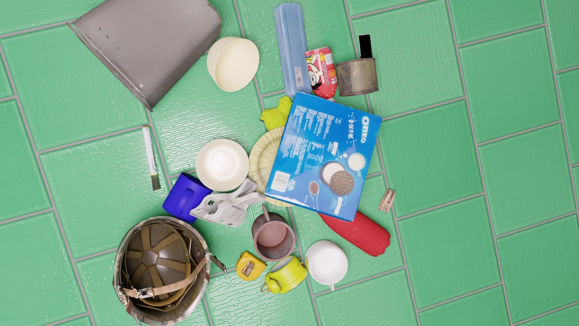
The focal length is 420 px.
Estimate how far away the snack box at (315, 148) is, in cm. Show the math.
Opposite edges: (341, 104), (309, 209)
Physical size ~ 23.7 cm
Size in the image = sqrt((341 - 309)**2 + (209 - 104)**2) = 110 px
Depth = focal length * physical size / size in the image = 420 * 23.7 / 110 = 90.5 cm
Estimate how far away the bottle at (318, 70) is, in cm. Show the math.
Opposite edges: (322, 47), (333, 101)
Physical size ~ 12.5 cm
Size in the image = sqrt((333 - 322)**2 + (101 - 47)**2) = 55 px
Depth = focal length * physical size / size in the image = 420 * 12.5 / 55 = 95.5 cm
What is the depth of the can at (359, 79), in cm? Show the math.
Opposite edges: (337, 80), (376, 74)
Physical size ~ 9.0 cm
Size in the image = sqrt((376 - 337)**2 + (80 - 74)**2) = 39 px
Depth = focal length * physical size / size in the image = 420 * 9.0 / 39 = 96.9 cm
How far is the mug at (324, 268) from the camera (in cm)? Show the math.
Opposite edges: (308, 248), (344, 276)
Physical size ~ 10.8 cm
Size in the image = sqrt((344 - 308)**2 + (276 - 248)**2) = 46 px
Depth = focal length * physical size / size in the image = 420 * 10.8 / 46 = 98.6 cm
